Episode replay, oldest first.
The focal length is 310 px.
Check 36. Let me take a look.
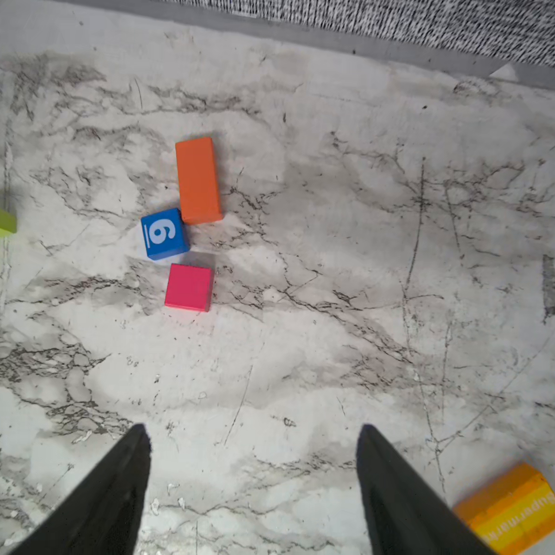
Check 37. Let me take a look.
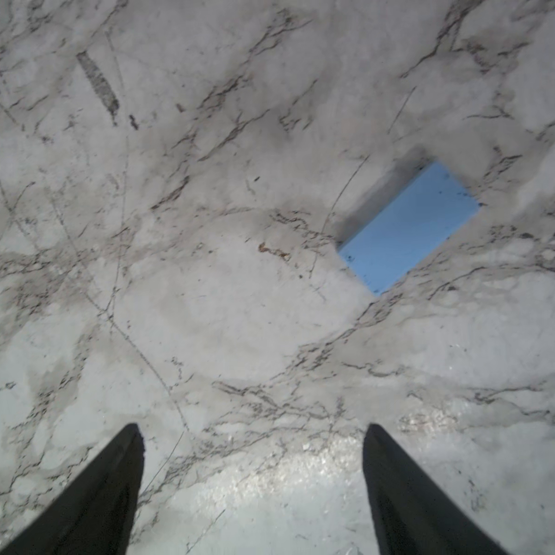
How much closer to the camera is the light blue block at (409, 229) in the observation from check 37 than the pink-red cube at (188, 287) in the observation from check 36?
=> 0.077m
